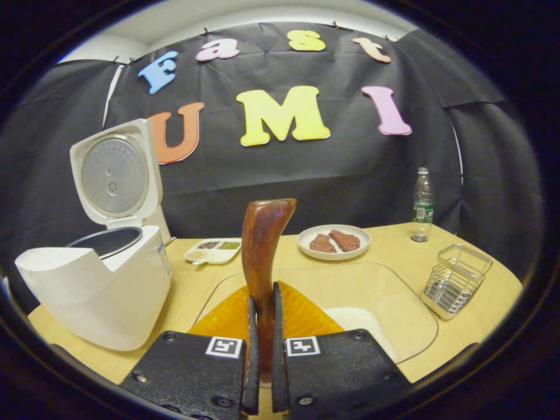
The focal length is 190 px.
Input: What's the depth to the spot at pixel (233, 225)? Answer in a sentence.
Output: The distance from the camera to the spot at pixel (233, 225) is 75.2 centimeters.
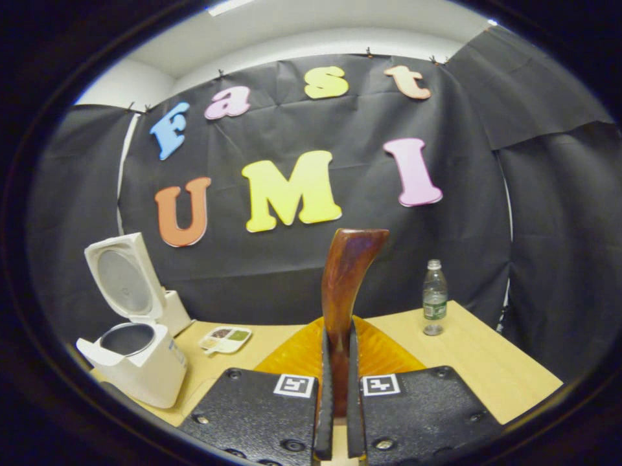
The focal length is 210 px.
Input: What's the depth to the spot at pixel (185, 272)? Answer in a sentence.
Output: The distance from the camera to the spot at pixel (185, 272) is 75.5 centimeters.
